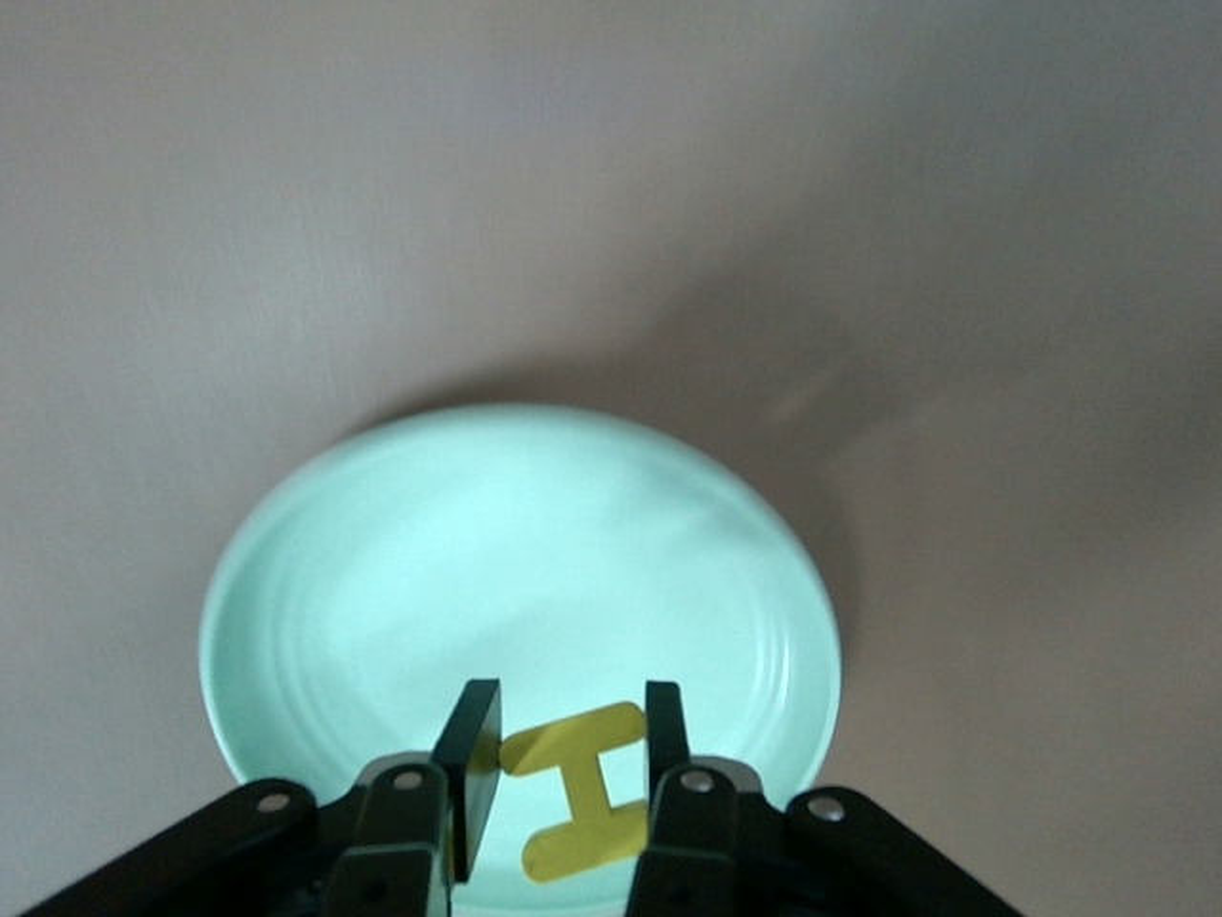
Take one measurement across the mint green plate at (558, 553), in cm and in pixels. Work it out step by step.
Actual span ≈ 18.2 cm
Edge pixels: (207, 602), (827, 605)
Span in the image = sqrt((827 - 207)^2 + (605 - 602)^2) = 620 px
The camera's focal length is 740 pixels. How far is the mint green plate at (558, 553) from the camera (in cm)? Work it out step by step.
Distance = focal length * actual span / span in the image = 740 * 18.2 / 620 = 21.7 cm
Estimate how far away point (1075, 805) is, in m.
0.294
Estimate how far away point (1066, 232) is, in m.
0.208
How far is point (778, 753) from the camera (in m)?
0.258
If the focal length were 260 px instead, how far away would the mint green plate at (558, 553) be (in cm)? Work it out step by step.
Distance = focal length * actual span / span in the image = 260 * 18.2 / 620 = 7.6 cm
